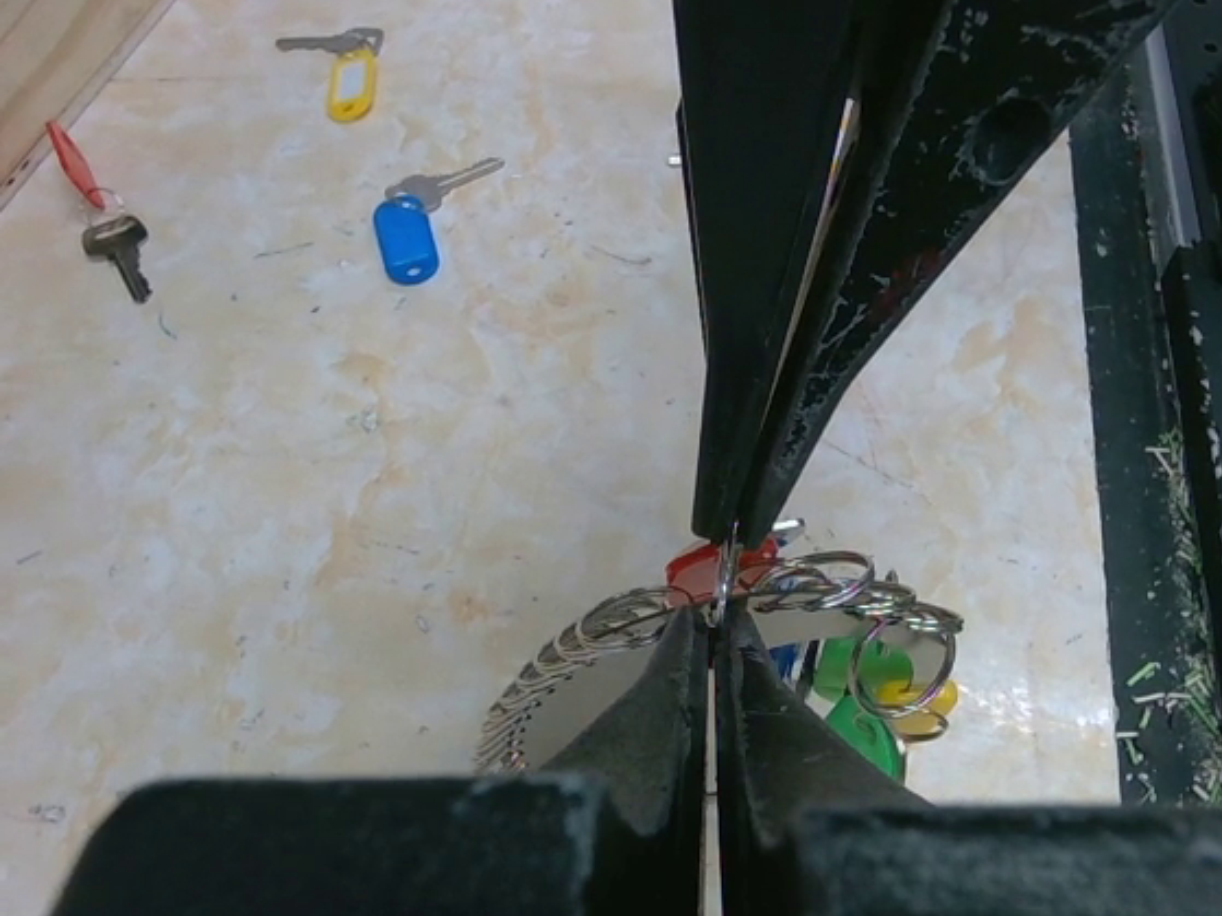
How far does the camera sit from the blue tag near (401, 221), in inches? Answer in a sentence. In this image, the depth of the blue tag near (401, 221) is roughly 14.0 in.
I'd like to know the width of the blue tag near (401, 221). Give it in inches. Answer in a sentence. To grasp the blue tag near (401, 221), the gripper must open about 0.9 in.
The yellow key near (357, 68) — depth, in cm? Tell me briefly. The depth of the yellow key near (357, 68) is 41.2 cm.
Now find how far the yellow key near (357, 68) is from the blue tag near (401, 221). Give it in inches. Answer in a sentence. The yellow key near (357, 68) lies at a distance from the blue tag near (401, 221) of about 4.7 in.
